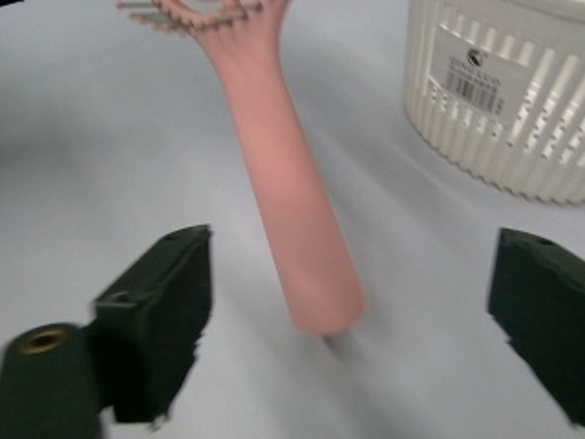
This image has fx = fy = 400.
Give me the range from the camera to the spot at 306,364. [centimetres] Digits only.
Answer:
16.6
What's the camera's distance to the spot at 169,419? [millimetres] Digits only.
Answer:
160
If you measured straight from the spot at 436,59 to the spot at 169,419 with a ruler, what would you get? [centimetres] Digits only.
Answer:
19.8
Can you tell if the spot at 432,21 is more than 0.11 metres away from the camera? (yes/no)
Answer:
yes
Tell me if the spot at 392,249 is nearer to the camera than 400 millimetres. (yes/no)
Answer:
yes
